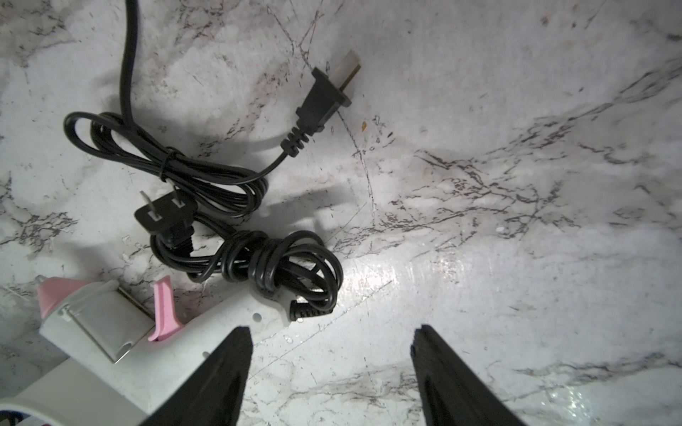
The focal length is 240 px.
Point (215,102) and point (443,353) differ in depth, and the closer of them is point (443,353).
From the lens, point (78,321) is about sixteen centimetres away.
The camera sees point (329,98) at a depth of eleven centimetres.
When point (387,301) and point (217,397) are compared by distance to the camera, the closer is point (217,397).
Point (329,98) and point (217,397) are eleven centimetres apart.
